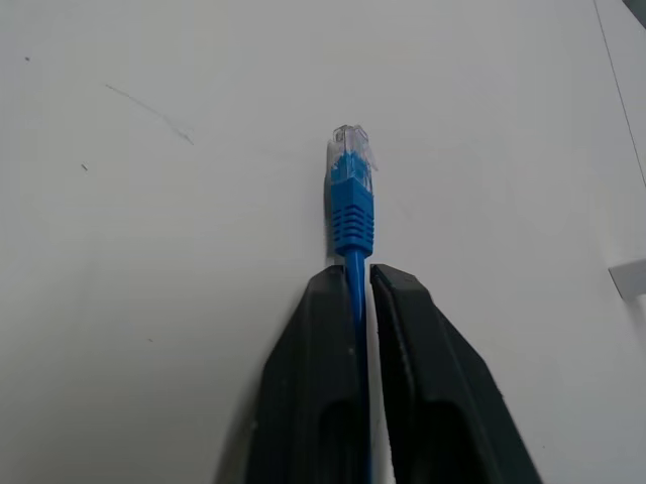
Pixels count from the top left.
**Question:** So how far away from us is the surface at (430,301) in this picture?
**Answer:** 3.0 inches

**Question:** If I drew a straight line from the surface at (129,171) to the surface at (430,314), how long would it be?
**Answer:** 2.7 inches

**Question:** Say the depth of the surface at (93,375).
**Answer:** 2.8 inches

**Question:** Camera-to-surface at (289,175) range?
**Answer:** 4.3 inches

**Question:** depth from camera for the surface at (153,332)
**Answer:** 3.1 inches

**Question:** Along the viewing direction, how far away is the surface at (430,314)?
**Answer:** 2.9 inches

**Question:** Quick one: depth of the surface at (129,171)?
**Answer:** 3.3 inches

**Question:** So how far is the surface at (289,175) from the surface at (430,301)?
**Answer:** 2.1 inches

